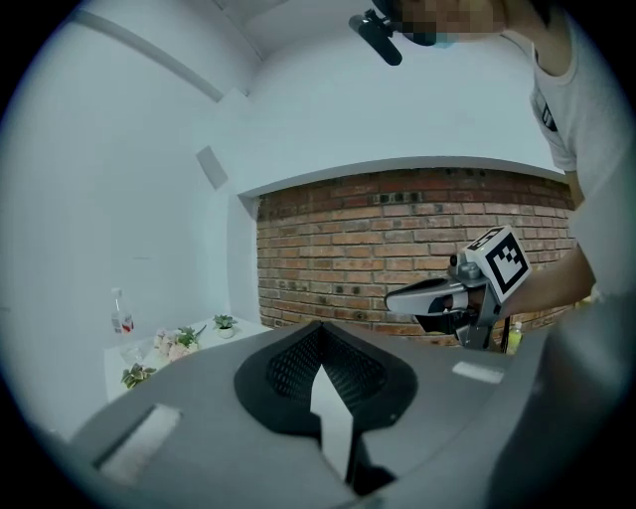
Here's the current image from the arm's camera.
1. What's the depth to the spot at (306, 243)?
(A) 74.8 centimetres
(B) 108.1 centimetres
(A)
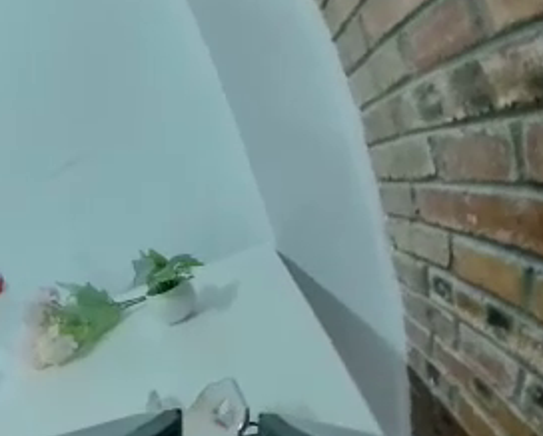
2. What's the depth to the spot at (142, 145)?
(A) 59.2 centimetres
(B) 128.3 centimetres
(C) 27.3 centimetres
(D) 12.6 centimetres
(A)
